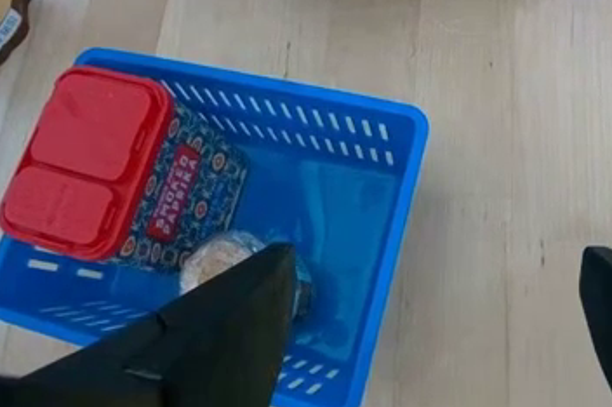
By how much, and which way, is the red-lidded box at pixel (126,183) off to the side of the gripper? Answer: 9.8 centimetres to the left
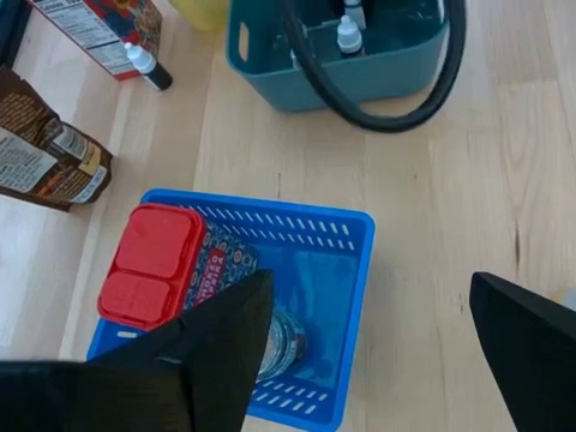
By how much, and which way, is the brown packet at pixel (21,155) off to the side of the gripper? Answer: 23.3 centimetres to the left
